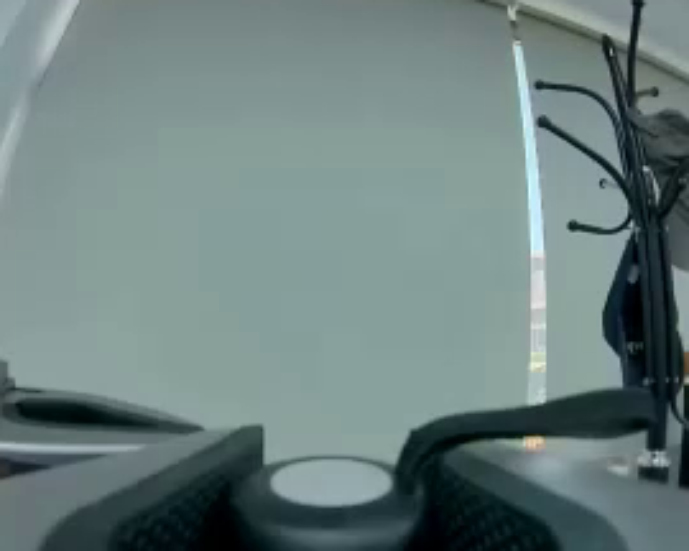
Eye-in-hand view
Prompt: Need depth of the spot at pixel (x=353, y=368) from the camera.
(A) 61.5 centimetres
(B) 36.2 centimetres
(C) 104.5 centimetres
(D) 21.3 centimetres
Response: C

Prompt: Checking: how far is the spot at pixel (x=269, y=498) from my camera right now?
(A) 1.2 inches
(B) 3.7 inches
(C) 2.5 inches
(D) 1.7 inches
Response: B

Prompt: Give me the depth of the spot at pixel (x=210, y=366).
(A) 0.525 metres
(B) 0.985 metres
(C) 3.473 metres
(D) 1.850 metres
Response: B

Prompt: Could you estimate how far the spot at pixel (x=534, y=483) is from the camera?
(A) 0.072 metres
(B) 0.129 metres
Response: A

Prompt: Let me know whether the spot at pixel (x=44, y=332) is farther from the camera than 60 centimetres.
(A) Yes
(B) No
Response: A

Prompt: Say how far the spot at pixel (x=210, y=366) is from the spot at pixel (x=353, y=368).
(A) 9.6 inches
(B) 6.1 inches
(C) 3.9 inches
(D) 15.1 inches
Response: D

